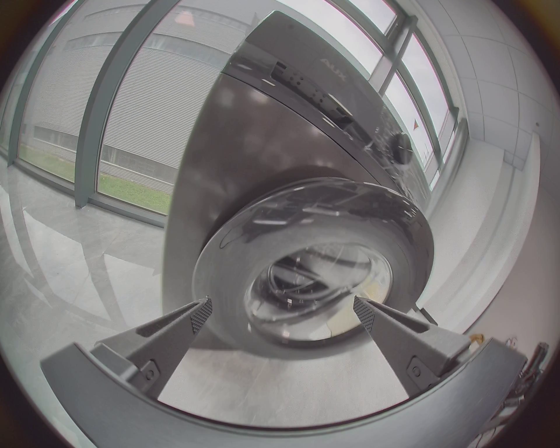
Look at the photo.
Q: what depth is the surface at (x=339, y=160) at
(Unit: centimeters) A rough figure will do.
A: 20
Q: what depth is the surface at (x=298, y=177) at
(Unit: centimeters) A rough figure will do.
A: 20
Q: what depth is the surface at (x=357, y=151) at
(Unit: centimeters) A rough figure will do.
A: 20
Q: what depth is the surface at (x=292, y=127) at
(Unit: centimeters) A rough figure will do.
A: 16
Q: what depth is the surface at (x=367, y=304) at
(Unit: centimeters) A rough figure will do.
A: 8
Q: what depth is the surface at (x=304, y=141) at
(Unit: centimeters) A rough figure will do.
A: 18
